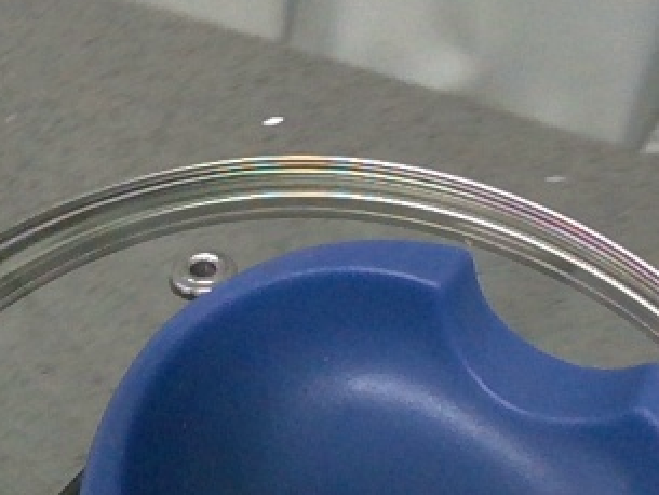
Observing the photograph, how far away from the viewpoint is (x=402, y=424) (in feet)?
0.27

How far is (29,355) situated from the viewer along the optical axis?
303 mm

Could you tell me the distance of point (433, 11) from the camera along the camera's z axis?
428mm

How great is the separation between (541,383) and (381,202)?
7.6 centimetres

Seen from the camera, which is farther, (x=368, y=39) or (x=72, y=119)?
(x=368, y=39)

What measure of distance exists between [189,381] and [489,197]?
0.09m

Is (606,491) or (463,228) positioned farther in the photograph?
(463,228)

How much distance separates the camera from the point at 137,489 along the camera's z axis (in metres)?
0.07

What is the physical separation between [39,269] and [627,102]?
34.8cm

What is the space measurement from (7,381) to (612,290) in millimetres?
219

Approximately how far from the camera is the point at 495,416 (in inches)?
3.22

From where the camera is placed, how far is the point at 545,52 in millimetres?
415

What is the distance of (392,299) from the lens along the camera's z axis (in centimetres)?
8.2

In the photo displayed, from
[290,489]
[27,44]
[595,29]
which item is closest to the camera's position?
[290,489]

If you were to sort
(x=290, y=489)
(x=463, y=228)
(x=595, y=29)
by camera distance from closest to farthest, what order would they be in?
(x=290, y=489)
(x=463, y=228)
(x=595, y=29)

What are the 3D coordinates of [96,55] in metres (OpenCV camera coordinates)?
(-0.117, -0.096, 0.436)

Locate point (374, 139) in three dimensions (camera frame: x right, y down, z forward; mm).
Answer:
(22, -51, 414)

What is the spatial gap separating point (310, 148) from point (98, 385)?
0.516 feet

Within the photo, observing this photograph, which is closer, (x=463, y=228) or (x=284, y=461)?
(x=284, y=461)

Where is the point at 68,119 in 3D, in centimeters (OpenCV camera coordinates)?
(-12.0, -5.8, 39.8)

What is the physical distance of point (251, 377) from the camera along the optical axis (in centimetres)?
7.9

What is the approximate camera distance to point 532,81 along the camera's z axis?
427mm
